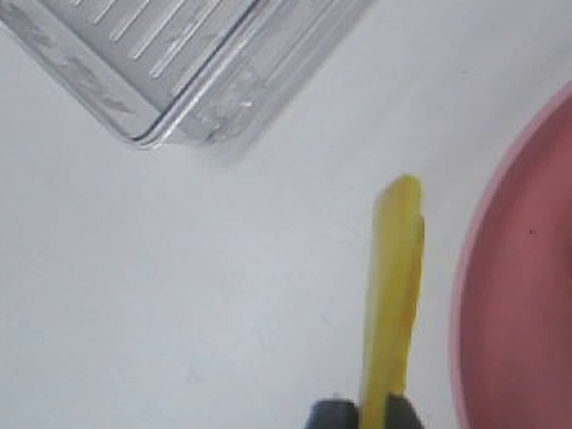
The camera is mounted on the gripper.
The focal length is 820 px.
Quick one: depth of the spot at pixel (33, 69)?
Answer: ~12.7 in
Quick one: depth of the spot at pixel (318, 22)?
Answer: ~11.5 in
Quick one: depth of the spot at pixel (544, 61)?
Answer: ~10.7 in
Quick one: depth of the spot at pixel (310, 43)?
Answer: ~11.6 in
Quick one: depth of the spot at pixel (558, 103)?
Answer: ~9.5 in
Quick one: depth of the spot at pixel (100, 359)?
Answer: ~12.2 in
